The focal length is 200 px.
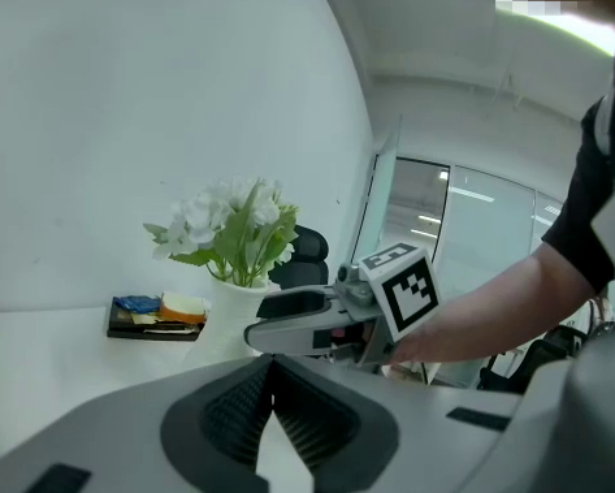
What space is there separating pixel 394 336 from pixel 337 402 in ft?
0.412

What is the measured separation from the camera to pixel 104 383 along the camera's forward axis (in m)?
0.142

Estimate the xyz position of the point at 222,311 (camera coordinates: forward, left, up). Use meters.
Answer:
(0.155, 0.073, -0.057)

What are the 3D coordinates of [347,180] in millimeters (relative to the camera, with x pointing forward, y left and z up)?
(1642, -348, 558)

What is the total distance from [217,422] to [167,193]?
1.633ft

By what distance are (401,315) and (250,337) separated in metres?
0.135

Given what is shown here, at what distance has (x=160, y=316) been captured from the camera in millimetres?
317

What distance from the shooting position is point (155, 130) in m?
0.322

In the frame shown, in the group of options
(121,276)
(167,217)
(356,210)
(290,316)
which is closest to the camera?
(290,316)

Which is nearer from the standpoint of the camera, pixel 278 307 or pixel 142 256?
pixel 278 307

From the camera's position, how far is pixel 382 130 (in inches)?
90.28

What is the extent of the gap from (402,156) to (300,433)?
2.826 m

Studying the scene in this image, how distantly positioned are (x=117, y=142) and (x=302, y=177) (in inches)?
31.48

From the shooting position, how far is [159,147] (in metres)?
0.343

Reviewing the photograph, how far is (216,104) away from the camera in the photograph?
0.442 metres

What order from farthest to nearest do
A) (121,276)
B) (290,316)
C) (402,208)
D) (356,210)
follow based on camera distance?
(402,208), (356,210), (121,276), (290,316)

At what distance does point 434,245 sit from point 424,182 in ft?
2.624

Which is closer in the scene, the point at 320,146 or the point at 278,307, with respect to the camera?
the point at 278,307

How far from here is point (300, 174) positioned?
0.944 meters

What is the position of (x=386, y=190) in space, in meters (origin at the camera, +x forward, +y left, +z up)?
(1.604, -0.665, 0.462)

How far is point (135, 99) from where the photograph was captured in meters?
0.259

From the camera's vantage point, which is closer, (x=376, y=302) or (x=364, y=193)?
(x=376, y=302)

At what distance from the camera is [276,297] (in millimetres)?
233
